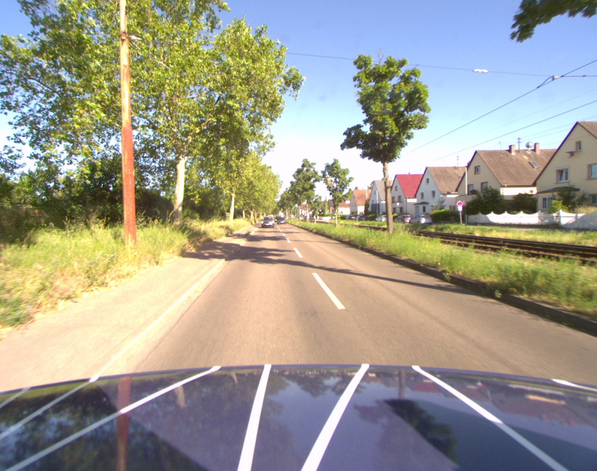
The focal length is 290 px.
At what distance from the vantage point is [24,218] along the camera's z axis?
1232cm

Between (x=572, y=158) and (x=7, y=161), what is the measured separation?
4458cm

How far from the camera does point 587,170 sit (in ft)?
101

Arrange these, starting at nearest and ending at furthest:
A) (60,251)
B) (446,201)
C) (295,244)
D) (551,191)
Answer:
(60,251) → (295,244) → (551,191) → (446,201)

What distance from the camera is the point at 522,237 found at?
1670 centimetres

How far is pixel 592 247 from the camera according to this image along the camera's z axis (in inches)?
521

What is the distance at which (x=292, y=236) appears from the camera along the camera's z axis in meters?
22.7

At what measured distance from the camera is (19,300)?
3603 millimetres

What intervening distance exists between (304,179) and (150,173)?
26.9 m

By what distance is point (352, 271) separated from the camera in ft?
28.2

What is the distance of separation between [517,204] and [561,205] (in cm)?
862

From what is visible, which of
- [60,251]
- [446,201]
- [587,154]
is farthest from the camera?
[446,201]

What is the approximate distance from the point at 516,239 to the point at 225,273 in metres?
16.2

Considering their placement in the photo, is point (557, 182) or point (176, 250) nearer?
point (176, 250)

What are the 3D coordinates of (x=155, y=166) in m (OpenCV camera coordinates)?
(-9.47, -4.48, 17.72)

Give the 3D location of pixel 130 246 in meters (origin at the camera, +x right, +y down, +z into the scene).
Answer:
(-5.08, 0.35, 8.16)

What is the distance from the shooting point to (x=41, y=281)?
4.07 m

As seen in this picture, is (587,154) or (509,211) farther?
(509,211)

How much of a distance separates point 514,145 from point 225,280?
5130cm

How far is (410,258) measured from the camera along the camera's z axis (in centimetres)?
856

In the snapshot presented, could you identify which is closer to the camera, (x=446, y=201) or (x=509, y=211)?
(x=509, y=211)

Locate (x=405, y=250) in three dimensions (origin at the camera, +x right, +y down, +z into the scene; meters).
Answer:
(3.36, 0.46, 9.76)

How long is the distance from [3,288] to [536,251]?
1625 centimetres
